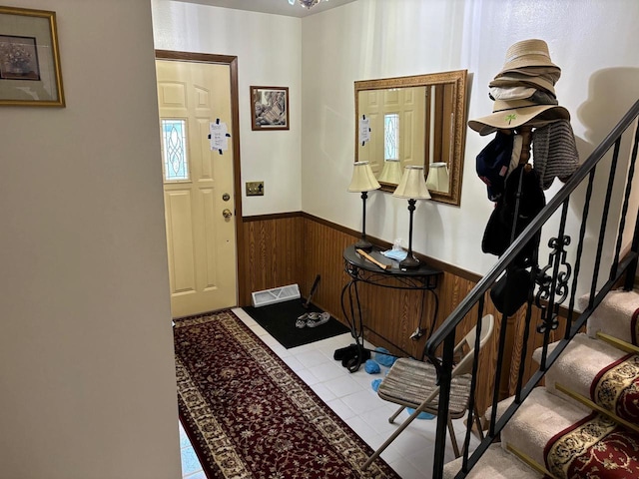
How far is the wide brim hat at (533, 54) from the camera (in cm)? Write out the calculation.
Edge pixels: (501, 70), (557, 66)
Physical size ≈ 22.5 cm
Apparent size = sqrt((557 - 501)^2 + (70 - 66)^2) = 56 px
Focal length ≈ 470 px
Depth = focal length * physical size / apparent size = 470 * 22.5 / 56 = 188.8 cm
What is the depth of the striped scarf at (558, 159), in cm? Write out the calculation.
Edge pixels: (547, 124), (547, 190)
Physical size ≈ 26.7 cm
Apparent size = 190 - 124 = 66 px
Depth = focal length * physical size / apparent size = 470 * 26.7 / 66 = 190.1 cm
